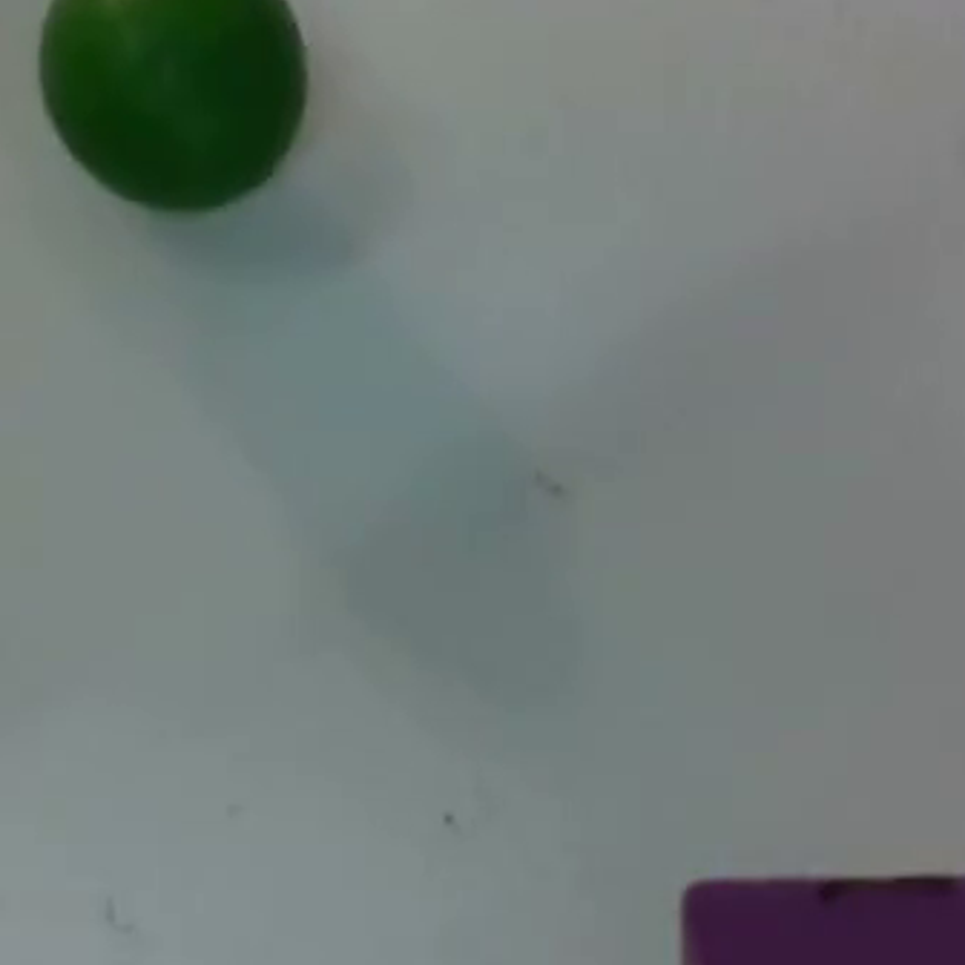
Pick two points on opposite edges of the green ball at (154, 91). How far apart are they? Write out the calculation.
Actual size ≈ 4.3 cm
Edges: (41, 91), (305, 91)
Apparent size = 305 − 41 = 264 px
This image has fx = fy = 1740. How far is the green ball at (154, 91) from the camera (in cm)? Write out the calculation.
Distance = focal length × actual size ÷ apparent size = 1740 × 4.3 ÷ 264 = 28.3 cm
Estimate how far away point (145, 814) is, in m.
0.306
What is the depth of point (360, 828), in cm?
31.1
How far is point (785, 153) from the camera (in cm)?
33.1
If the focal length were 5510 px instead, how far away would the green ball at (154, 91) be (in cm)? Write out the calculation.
Distance = focal length × actual size ÷ apparent size = 5510 × 4.3 ÷ 264 = 89.7 cm
